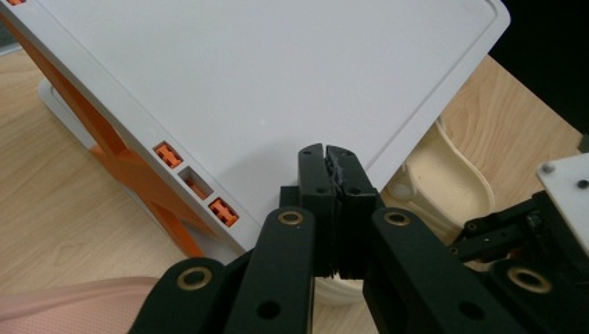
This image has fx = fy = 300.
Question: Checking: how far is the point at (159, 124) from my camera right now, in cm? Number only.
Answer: 10.3

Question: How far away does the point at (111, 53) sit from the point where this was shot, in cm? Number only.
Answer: 11.1

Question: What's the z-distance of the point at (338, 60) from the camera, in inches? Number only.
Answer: 5.6

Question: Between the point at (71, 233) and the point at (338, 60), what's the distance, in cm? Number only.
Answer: 23.5

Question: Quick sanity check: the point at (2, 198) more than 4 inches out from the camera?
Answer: yes

